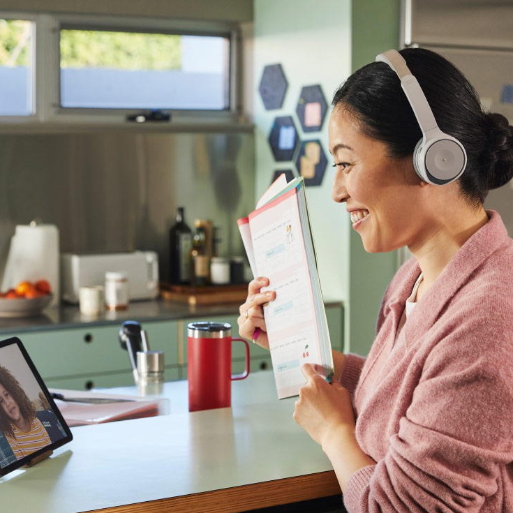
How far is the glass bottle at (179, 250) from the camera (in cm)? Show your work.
Opposite edges: (180, 206), (180, 284)
Actual span ≈ 37.5 cm
Span in the image = 284 − 206 = 78 px
Focal length ≈ 800 px
Distance = focal length × actual span ÷ span in the image = 800 × 37.5 ÷ 78 = 384.6 cm
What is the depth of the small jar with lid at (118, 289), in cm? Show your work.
Opposite edges: (115, 272), (117, 310)
Actual span ≈ 16.9 cm
Span in the image = √((117 − 115)² + (310 − 272)²) = 38 px
Distance = focal length × actual span ÷ span in the image = 800 × 16.9 ÷ 38 = 355.8 cm
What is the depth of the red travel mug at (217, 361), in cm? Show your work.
Opposite edges: (217, 322), (217, 408)
Actual span ≈ 18.6 cm
Span in the image = 408 − 322 = 86 px
Distance = focal length × actual span ÷ span in the image = 800 × 18.6 ÷ 86 = 173.0 cm
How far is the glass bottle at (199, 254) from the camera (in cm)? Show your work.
Opposite edges: (199, 224), (202, 284)
Actual span ≈ 29.0 cm
Span in the image = √((202 − 199)² + (284 − 224)²) = 60 px
Distance = focal length × actual span ÷ span in the image = 800 × 29.0 ÷ 60 = 386.7 cm
